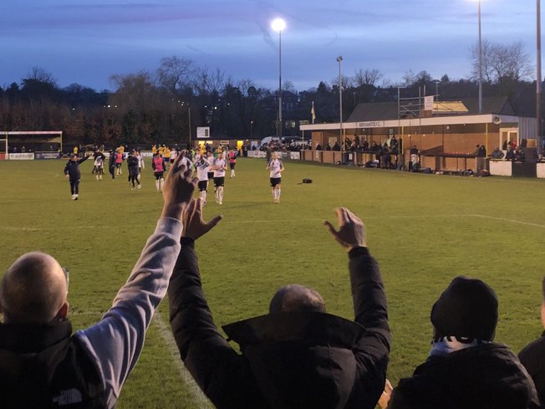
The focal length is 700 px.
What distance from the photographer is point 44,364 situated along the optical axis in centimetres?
203

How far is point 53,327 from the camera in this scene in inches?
83.3

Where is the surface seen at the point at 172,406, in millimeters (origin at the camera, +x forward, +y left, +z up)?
(5757, 809, -1608)

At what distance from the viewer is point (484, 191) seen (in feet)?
87.1

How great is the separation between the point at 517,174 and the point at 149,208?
2021 cm

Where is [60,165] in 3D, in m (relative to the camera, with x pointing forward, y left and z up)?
(49.17, 15.16, 2.78)

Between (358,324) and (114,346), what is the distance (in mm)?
833

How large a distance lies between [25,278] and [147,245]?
651 millimetres

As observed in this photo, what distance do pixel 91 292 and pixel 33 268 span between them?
7676 millimetres

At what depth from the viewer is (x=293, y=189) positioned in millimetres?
27777

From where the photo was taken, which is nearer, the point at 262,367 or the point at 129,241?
the point at 262,367

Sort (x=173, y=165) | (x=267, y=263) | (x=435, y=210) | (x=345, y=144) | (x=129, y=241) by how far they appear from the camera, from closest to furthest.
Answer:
(x=173, y=165) < (x=267, y=263) < (x=129, y=241) < (x=435, y=210) < (x=345, y=144)

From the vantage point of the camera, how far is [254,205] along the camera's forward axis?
21660 mm

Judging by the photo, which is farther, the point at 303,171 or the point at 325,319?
the point at 303,171

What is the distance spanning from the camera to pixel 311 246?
543 inches

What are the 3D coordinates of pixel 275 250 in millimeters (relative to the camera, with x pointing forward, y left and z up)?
(13206, -40, -842)

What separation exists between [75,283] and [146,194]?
50.3 feet

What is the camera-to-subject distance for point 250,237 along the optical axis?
14.9 metres

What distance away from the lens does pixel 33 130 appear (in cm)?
7516

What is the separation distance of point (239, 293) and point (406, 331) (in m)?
2.52

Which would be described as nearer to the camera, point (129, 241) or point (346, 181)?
point (129, 241)

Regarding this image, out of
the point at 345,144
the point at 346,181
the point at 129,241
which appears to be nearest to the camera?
the point at 129,241

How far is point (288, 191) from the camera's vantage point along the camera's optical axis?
27014mm
